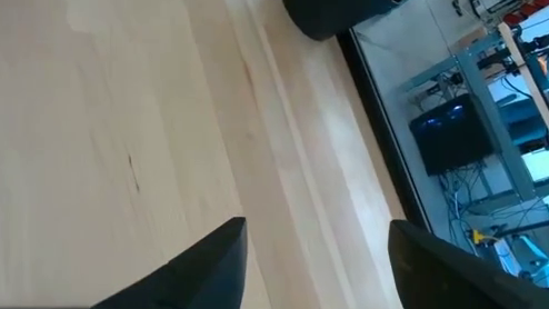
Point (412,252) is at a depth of 83 millimetres.
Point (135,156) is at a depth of 219 millimetres.
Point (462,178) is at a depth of 2790 millimetres.
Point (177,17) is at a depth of 292 millimetres.
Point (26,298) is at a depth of 156 millimetres.
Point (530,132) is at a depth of 2660 millimetres.
